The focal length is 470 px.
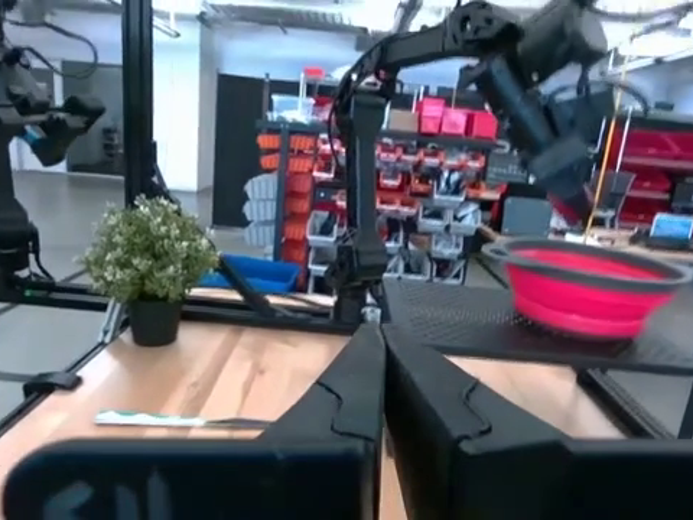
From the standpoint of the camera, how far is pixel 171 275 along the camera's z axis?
62.0cm

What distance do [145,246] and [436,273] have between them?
6.558 ft

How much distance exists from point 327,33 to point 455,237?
11.207 ft

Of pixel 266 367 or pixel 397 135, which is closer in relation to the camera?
pixel 266 367

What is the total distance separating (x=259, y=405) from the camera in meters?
0.570

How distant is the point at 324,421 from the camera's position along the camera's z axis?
0.202ft

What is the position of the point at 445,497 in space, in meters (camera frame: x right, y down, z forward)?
(0.013, 0.032, 0.062)

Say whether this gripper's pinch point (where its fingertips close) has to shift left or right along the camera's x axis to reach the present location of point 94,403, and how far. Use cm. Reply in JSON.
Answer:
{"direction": "left", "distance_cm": 30.4}

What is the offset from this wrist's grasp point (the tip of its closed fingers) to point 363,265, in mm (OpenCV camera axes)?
(19, -11, 648)

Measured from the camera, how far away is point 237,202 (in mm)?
4729

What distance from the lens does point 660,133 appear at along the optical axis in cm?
463.4

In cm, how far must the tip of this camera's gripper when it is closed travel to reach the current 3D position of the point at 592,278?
42.6

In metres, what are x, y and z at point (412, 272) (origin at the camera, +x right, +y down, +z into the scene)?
(0.342, 0.064, 2.462)

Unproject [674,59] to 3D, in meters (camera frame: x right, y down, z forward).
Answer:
(3.287, -2.004, 4.734)

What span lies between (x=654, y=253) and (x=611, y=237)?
23.8 cm

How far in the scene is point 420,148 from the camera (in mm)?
2375

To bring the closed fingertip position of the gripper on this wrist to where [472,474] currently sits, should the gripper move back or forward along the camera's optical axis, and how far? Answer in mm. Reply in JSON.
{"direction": "back", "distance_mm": 57}

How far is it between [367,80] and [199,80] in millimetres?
4747

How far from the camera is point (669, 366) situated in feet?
1.544

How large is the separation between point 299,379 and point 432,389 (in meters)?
0.594

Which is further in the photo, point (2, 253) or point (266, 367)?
point (2, 253)

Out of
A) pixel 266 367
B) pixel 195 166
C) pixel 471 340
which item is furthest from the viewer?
pixel 195 166

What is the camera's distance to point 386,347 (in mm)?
90

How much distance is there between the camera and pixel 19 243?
2.517 ft

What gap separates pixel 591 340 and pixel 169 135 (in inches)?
202.09

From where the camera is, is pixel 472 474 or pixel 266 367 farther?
pixel 266 367

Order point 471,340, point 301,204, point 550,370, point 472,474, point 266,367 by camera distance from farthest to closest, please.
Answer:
point 301,204 → point 550,370 → point 266,367 → point 471,340 → point 472,474
